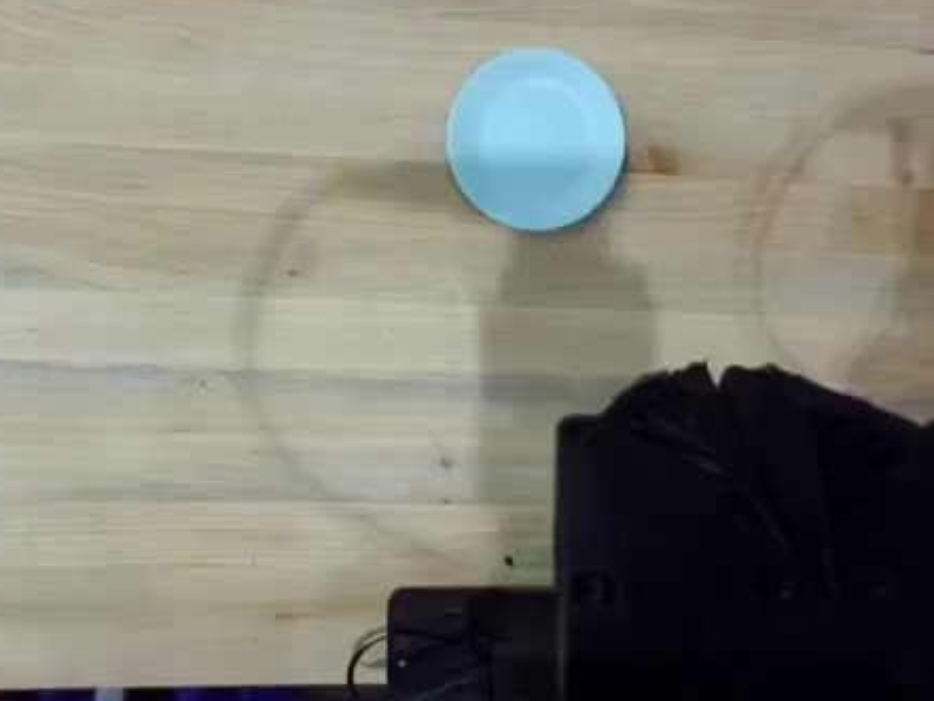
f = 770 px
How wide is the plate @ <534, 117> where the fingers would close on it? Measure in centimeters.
11.3 centimeters
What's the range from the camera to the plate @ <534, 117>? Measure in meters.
0.497 meters
